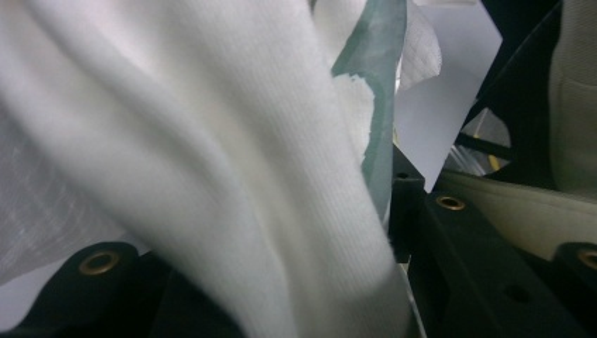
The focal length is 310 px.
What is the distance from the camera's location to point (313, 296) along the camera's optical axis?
0.216 ft

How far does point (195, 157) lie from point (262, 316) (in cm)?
3.5

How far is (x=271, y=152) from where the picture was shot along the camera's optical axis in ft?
0.210

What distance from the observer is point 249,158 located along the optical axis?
65mm

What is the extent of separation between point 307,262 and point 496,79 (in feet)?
1.311

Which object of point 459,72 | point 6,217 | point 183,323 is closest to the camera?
point 183,323

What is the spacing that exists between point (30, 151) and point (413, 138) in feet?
0.833

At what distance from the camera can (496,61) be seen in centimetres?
36.4

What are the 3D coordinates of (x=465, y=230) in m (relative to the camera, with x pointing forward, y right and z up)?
(0.068, 0.038, -0.014)

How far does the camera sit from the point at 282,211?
66 mm

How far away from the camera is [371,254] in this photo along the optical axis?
0.066 metres

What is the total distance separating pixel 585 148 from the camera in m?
0.256

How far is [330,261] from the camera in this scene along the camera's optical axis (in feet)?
0.211

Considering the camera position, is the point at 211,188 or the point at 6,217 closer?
the point at 211,188

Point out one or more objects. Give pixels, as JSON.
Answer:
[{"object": "garment", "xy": [211, 141]}]

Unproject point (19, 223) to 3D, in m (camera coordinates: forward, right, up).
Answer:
(0.131, -0.121, -0.023)

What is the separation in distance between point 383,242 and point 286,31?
5.0 cm

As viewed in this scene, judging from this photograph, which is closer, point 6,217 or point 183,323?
point 183,323
